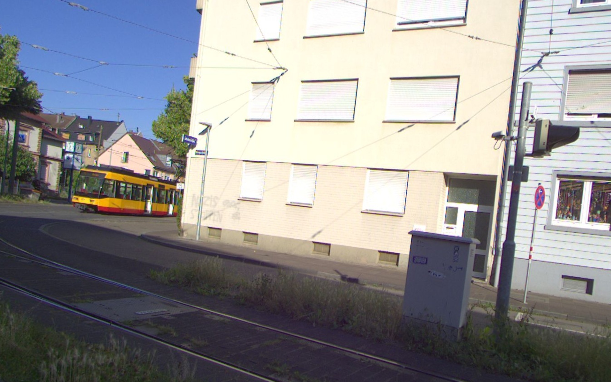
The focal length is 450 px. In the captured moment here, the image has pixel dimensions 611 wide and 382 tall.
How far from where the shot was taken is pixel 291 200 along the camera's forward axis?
1688cm

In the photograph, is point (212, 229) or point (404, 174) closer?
point (404, 174)

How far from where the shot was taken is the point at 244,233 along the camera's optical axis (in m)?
17.8

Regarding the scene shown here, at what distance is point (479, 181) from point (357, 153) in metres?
4.20

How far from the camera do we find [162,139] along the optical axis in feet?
128

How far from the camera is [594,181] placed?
12.2 metres

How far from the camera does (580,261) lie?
11.9 m

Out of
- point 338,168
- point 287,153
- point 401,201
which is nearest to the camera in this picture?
point 401,201

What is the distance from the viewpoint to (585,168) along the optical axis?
1218 centimetres

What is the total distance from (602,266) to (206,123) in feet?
48.0

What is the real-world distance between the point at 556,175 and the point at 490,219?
232 cm

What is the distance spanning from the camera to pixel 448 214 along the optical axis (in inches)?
574

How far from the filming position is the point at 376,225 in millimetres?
15058

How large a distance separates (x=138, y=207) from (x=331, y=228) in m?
25.0

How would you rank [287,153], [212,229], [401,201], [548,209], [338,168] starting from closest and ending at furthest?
[548,209] < [401,201] < [338,168] < [287,153] < [212,229]

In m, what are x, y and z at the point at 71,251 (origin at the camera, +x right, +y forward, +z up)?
(-5.61, 11.09, -1.41)

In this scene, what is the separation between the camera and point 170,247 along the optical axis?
16358mm

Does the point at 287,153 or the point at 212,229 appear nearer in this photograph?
the point at 287,153

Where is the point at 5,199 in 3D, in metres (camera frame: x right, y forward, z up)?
(-20.89, 32.78, -0.67)

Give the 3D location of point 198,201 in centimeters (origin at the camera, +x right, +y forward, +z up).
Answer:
(-444, 1899, -43)

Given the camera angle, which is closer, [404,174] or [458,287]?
[458,287]

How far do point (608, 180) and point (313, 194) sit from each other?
931cm

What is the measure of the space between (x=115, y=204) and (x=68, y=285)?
91.3 feet
